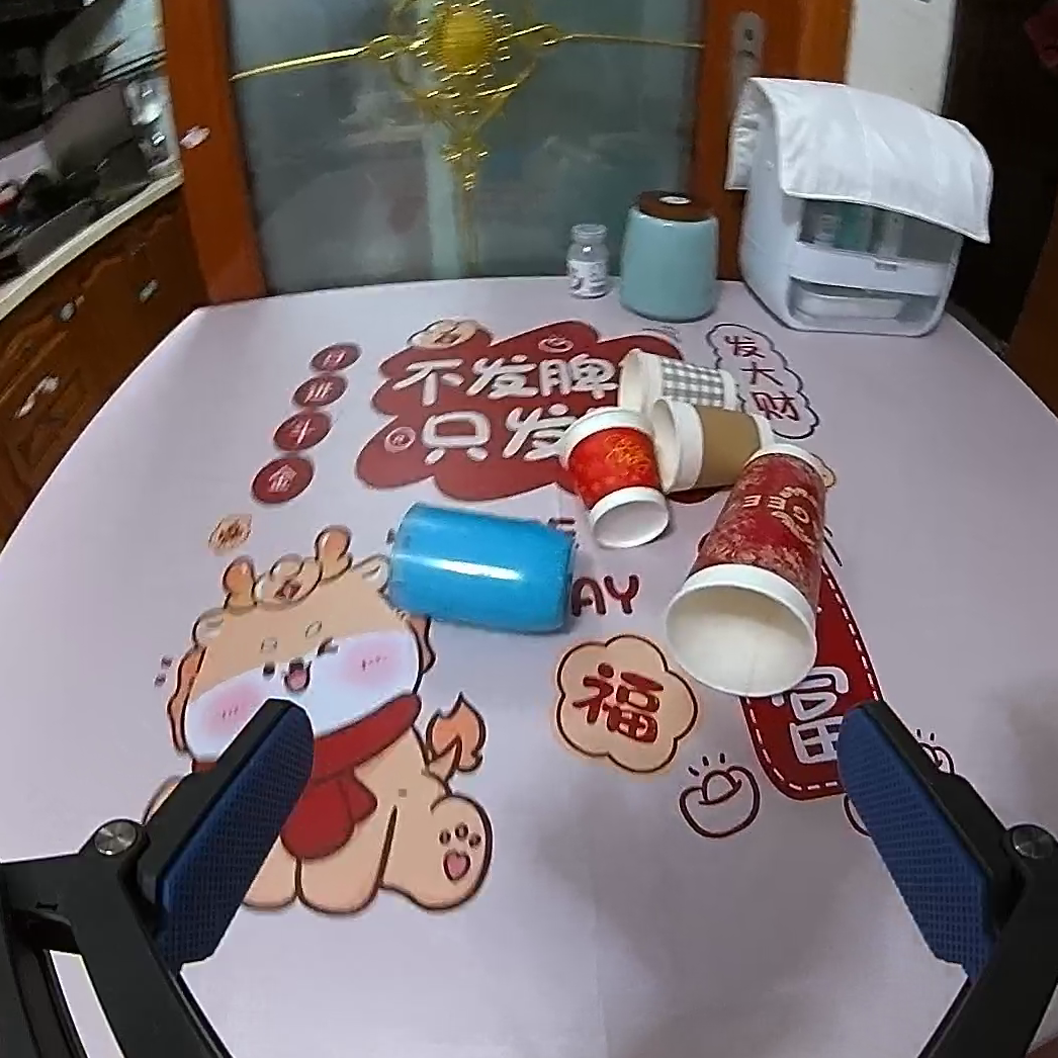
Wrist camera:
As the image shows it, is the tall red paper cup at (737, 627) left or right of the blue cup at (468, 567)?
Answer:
right
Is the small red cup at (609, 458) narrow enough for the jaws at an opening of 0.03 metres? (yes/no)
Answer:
no
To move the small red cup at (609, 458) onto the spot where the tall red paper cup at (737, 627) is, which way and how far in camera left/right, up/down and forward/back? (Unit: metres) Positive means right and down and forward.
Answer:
[0.070, 0.105, -0.072]
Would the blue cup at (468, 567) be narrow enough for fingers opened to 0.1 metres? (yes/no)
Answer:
yes
